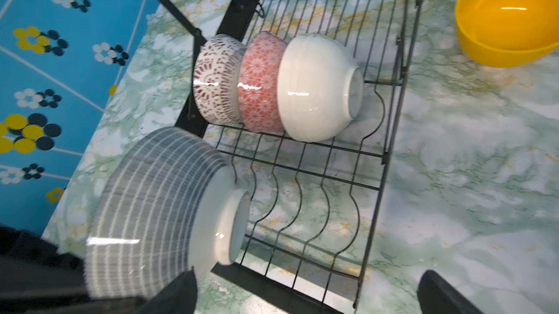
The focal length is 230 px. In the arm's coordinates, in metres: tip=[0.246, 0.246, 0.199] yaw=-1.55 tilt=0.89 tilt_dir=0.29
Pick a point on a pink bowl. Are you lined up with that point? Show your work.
Pink bowl: at (261, 83)
Going straight down, the gripper lands at: (352, 264)
Error right in the picture ~ -0.071 m
Error up in the picture ~ 0.167 m
Picture right, in the arm's axes = (cos(yaw), sin(yaw)) = (cos(-1.55), sin(-1.55)) = (0.021, -1.000)
Picture up, in the arm's axes = (-sin(yaw), cos(yaw)) = (1.000, 0.021)
Move = error right * picture right + error up * picture up = -0.071 * (0.021, -1.000) + 0.167 * (1.000, 0.021) = (0.166, 0.075) m
Goal = tip + move = (0.246, 0.246) + (0.166, 0.075) = (0.412, 0.321) m
Length of the move = sqrt(0.166**2 + 0.075**2) = 0.182 m
Lined up (within 0.02 m)? 0.182 >= 0.02, so no
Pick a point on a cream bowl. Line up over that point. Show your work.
Cream bowl: at (315, 87)
Going straight down, the gripper lands at: (352, 264)
Error right in the picture ~ -0.012 m
Error up in the picture ~ 0.149 m
Picture right, in the arm's axes = (cos(yaw), sin(yaw)) = (cos(-1.55), sin(-1.55)) = (0.021, -1.000)
Picture up, in the arm's axes = (-sin(yaw), cos(yaw)) = (1.000, 0.021)
Move = error right * picture right + error up * picture up = -0.012 * (0.021, -1.000) + 0.149 * (1.000, 0.021) = (0.149, 0.015) m
Goal = tip + move = (0.246, 0.246) + (0.149, 0.015) = (0.395, 0.261) m
Length of the move = sqrt(0.149**2 + 0.015**2) = 0.150 m
Lined up before moving (within 0.02 m)? 0.150 >= 0.02, so no
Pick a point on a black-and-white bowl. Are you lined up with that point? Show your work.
Black-and-white bowl: at (218, 80)
Going straight down, the gripper lands at: (352, 264)
Error right in the picture ~ -0.133 m
Error up in the picture ~ 0.189 m
Picture right, in the arm's axes = (cos(yaw), sin(yaw)) = (cos(-1.55), sin(-1.55)) = (0.021, -1.000)
Picture up, in the arm's axes = (-sin(yaw), cos(yaw)) = (1.000, 0.021)
Move = error right * picture right + error up * picture up = -0.133 * (0.021, -1.000) + 0.189 * (1.000, 0.021) = (0.186, 0.137) m
Goal = tip + move = (0.246, 0.246) + (0.186, 0.137) = (0.432, 0.383) m
Length of the move = sqrt(0.186**2 + 0.137**2) = 0.231 m
Lined up (within 0.02 m)? 0.231 >= 0.02, so no
